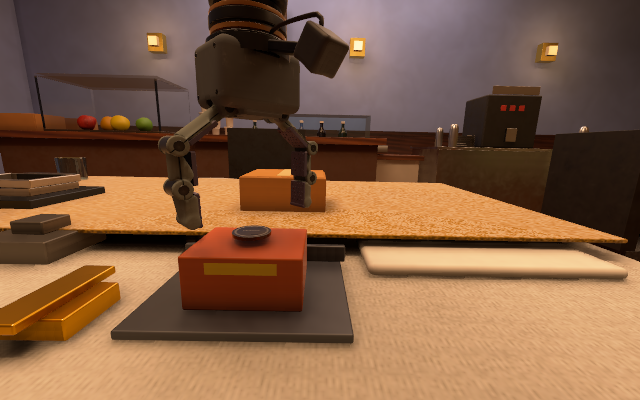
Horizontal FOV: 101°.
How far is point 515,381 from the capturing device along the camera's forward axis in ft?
0.557

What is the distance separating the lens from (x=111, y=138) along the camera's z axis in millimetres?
1913

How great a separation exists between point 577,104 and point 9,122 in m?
5.861

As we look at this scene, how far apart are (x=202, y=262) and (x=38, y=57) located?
4.916 metres

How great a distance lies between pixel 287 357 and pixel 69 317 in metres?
0.164

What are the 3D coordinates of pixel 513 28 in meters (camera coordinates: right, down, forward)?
(2.357, -2.089, 3.251)

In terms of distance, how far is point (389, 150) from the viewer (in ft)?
11.365

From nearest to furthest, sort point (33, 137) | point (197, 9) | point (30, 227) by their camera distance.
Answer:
point (30, 227) < point (33, 137) < point (197, 9)

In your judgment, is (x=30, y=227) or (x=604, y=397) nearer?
(x=604, y=397)

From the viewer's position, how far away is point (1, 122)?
2013mm

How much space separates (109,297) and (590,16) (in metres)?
5.122

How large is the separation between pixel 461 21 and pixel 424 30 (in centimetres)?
45.2

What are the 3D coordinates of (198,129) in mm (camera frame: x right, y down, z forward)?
(-91, -53, 199)

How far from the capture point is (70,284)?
224mm

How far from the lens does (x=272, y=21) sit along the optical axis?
0.205m

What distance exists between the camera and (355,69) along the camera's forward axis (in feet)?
10.940

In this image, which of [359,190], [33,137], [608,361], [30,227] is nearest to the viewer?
[608,361]

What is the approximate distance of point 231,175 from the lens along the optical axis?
1.619 m

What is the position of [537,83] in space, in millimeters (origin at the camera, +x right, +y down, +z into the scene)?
(2752, -1474, 3376)

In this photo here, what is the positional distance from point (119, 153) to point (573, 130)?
199.63 inches

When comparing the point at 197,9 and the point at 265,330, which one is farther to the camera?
the point at 197,9

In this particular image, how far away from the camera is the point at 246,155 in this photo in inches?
62.83

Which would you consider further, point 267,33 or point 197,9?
point 197,9
